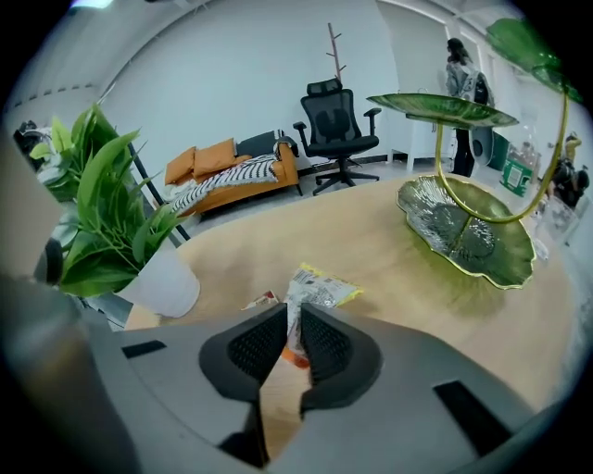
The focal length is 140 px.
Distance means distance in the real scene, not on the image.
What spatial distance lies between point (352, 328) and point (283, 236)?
0.189 metres

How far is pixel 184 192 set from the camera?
4.591ft

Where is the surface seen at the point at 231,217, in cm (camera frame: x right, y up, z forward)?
(-68.4, 19.7, 141.5)

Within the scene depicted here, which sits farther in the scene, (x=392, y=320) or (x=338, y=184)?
(x=338, y=184)

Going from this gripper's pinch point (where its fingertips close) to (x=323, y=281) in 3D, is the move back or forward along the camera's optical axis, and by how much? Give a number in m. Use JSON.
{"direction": "forward", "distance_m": 0.021}

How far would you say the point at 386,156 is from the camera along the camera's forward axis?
1.605m

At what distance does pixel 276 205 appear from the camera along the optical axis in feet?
4.373

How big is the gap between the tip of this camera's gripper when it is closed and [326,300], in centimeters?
3.7

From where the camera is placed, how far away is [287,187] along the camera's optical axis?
1610mm

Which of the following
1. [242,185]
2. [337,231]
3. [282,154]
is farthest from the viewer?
[242,185]

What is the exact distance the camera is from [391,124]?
49.40 inches

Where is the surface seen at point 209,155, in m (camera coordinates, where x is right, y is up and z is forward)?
(-1.005, 0.950, 1.368)

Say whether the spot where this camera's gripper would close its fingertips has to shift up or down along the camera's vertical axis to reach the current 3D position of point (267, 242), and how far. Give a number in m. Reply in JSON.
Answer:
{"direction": "up", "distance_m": 0.041}

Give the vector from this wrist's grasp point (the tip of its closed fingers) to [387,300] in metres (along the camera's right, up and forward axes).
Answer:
(0.105, -0.016, 0.018)

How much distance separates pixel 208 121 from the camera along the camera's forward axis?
125.4cm

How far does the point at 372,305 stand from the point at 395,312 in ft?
0.083

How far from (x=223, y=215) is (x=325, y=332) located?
168.6cm

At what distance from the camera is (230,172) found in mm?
1270

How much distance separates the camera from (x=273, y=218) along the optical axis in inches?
11.58

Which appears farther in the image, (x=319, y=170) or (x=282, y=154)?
(x=319, y=170)

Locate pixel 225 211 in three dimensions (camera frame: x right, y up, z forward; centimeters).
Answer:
(-83.5, 28.8, 157.1)

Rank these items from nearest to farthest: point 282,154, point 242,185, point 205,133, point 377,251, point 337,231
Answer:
point 377,251 → point 337,231 → point 282,154 → point 242,185 → point 205,133

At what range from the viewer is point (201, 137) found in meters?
1.363

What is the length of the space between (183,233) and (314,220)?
1.217 metres

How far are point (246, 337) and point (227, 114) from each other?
2038mm

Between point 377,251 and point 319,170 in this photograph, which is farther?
point 319,170

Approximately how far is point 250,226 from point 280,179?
998 millimetres
